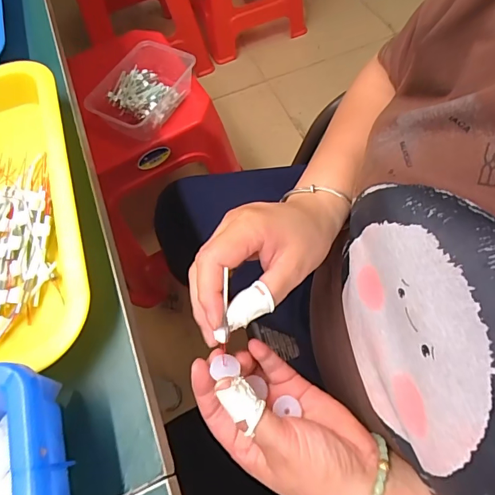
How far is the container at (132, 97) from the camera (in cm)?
67.8
